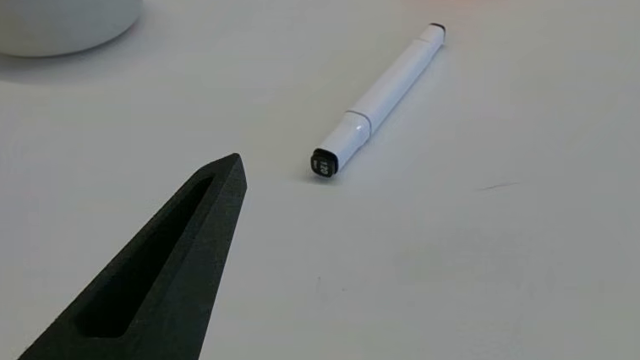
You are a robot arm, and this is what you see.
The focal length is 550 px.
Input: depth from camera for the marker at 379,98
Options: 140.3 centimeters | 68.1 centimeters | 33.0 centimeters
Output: 33.0 centimeters
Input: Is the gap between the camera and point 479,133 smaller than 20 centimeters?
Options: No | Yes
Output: No
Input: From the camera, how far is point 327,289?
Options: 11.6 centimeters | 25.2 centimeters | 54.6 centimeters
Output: 25.2 centimeters
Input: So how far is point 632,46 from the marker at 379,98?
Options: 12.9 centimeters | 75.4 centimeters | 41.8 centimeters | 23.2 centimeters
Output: 23.2 centimeters
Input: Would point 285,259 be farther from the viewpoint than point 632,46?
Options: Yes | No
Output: No
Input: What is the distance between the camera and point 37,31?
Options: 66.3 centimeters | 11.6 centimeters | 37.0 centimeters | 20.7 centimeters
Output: 37.0 centimeters
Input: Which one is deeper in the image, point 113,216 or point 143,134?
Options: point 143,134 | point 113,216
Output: point 143,134
